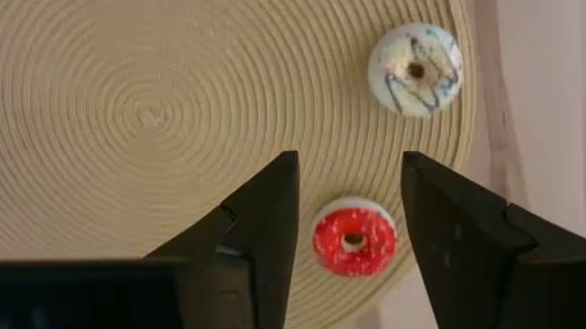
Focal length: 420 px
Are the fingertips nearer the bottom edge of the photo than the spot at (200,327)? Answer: No.
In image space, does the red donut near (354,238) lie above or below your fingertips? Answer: Below.
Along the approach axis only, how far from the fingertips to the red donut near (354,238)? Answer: Approx. 10.6 centimetres.
